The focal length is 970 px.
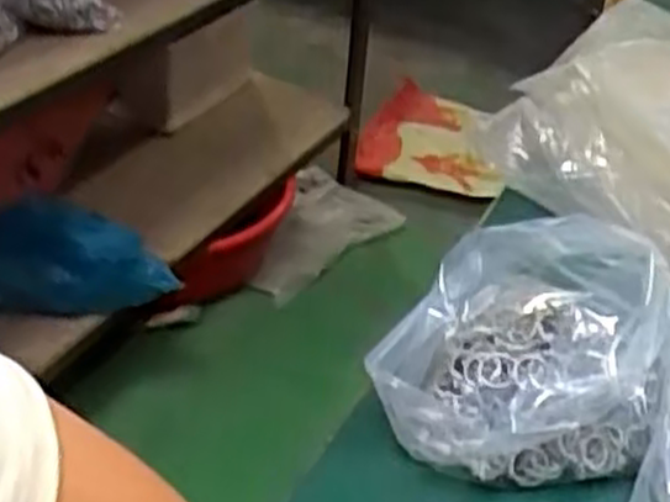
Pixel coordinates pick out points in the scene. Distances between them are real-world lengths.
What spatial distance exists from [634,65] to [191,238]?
74.9 centimetres

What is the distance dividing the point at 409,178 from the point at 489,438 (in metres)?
1.430

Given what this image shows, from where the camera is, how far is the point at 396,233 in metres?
1.804

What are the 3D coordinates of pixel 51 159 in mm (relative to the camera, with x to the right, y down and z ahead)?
(-416, -135, 1468)

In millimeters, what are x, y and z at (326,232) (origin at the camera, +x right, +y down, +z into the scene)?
(-15, -35, 1817)

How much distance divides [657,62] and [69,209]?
2.440 feet

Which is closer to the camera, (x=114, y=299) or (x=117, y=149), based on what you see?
(x=114, y=299)

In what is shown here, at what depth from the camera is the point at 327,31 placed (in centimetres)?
201.5

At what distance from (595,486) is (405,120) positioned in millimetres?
1520

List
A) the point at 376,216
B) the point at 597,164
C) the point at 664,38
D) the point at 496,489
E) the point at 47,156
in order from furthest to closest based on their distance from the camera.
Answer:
the point at 376,216
the point at 47,156
the point at 664,38
the point at 597,164
the point at 496,489

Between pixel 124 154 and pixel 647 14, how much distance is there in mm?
868

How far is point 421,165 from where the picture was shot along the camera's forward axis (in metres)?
1.904

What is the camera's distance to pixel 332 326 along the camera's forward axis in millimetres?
1525

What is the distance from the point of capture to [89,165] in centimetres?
148.5

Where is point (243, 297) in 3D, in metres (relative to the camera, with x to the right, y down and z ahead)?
(-0.148, 0.076, 1.613)

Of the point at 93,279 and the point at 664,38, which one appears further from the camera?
the point at 93,279

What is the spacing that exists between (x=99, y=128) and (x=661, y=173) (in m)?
1.054

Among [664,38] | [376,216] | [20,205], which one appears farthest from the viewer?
[376,216]

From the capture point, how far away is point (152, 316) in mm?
1540

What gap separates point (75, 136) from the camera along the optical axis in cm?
146.6

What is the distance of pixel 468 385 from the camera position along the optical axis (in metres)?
0.532

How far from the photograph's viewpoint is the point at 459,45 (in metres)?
2.463

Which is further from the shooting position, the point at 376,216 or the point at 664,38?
the point at 376,216
